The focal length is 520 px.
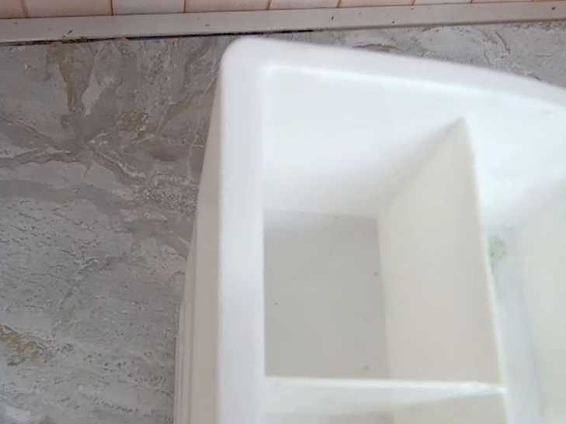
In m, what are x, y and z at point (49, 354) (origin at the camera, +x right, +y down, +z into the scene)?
(-0.154, 0.088, 0.323)

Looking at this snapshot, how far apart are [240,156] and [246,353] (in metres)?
0.044

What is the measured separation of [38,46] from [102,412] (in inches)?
10.66

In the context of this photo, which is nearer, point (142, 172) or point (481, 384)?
point (481, 384)

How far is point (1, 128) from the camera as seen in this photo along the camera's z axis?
0.377m

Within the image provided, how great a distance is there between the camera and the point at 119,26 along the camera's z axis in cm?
44.9

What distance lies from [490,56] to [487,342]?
0.410 metres

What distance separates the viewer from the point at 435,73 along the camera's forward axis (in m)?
0.156

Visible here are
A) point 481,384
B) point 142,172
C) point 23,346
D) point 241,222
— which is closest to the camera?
point 241,222

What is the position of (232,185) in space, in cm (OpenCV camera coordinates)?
(-1.2, -0.5, 11.7)

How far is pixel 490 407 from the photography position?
0.466ft

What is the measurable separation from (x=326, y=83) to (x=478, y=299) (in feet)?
0.234

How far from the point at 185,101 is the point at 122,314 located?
168mm

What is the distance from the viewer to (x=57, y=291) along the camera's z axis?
1.114 ft

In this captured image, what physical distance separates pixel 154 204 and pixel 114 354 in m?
0.106

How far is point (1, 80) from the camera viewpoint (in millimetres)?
393

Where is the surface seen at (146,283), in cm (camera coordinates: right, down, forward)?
(-9.7, 4.8, 35.6)

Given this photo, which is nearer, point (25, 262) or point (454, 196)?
point (454, 196)

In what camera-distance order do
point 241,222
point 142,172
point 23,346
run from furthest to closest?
point 142,172 > point 23,346 > point 241,222

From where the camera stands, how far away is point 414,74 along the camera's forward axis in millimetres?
153

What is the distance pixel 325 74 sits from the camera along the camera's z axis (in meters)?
0.145

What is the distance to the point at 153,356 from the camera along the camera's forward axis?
1.105ft

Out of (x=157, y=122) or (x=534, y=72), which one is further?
(x=534, y=72)
